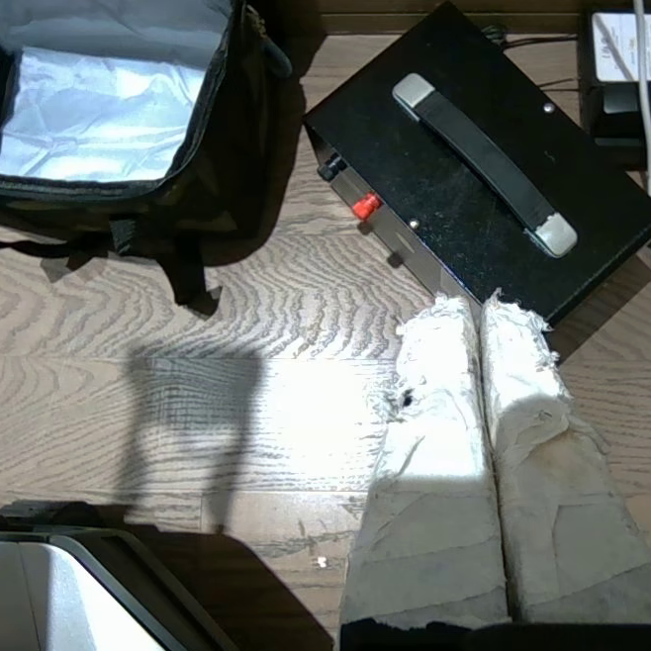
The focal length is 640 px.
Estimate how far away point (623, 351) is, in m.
0.65
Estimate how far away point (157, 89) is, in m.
0.70
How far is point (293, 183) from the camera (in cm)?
69.0
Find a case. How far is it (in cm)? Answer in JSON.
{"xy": [476, 179], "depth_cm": 53.0}
